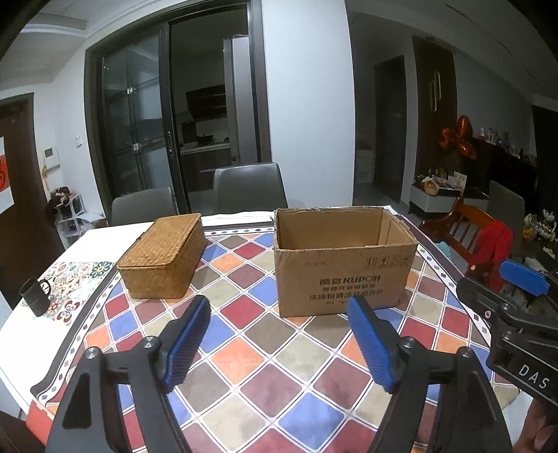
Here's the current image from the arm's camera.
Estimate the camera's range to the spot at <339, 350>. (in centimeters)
about 31 cm

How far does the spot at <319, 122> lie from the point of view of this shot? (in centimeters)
about 137 cm

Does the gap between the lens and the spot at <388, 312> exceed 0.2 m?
yes

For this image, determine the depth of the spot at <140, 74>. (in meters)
about 1.19 m

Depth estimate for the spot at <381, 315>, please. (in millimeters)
about 362 mm

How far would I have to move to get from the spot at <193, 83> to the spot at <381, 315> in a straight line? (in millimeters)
about 3895 mm

